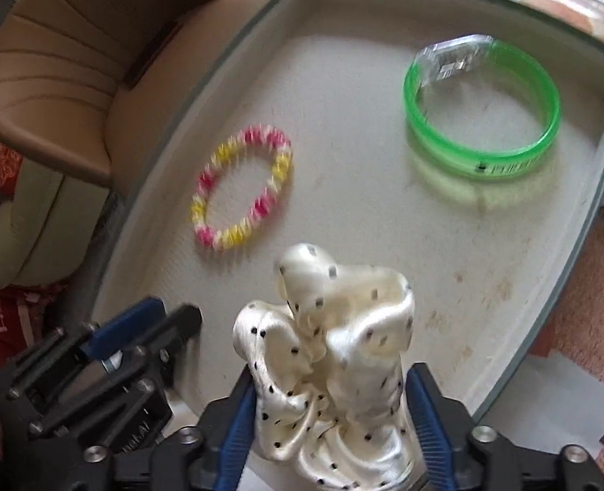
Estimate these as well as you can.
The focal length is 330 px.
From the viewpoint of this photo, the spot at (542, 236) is 11 centimeters away.
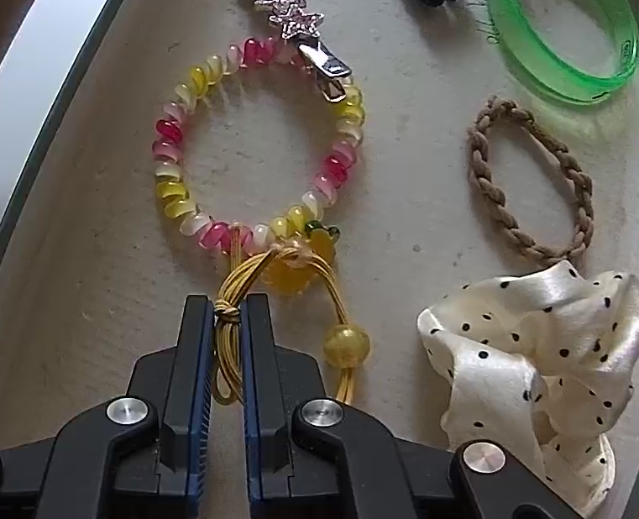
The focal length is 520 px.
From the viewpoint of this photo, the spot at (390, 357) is 16 centimeters away.
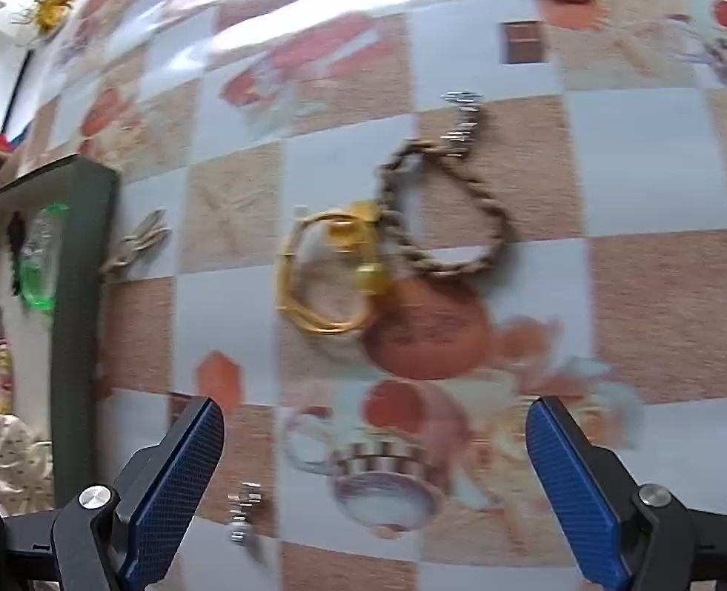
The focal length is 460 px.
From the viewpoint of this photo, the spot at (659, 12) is 15 centimeters away.
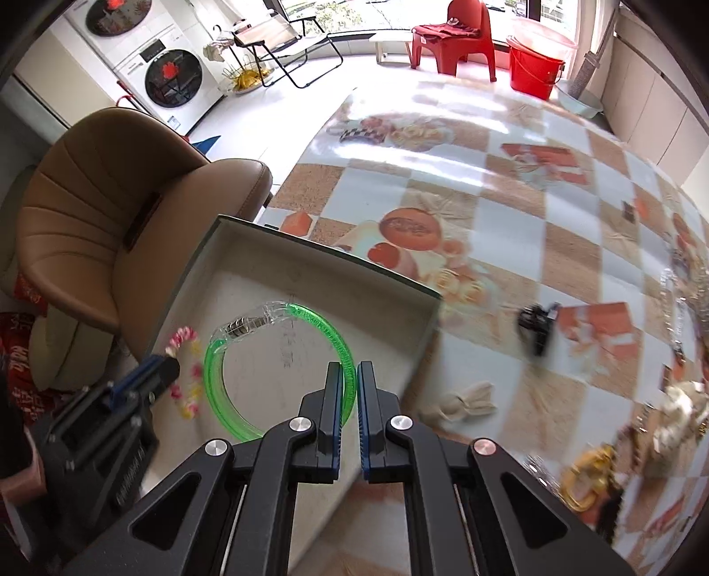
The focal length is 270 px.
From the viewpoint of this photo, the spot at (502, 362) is 17 centimeters away.
